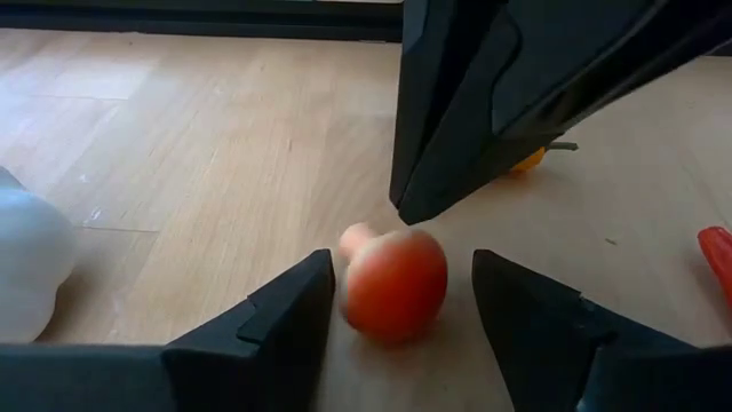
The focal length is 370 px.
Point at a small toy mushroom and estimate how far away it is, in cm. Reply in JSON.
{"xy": [395, 287], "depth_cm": 8.3}
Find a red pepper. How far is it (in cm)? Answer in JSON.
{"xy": [713, 234], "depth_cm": 10.8}
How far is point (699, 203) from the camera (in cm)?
12.3
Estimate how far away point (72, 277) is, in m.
0.109
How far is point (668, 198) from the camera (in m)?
0.125
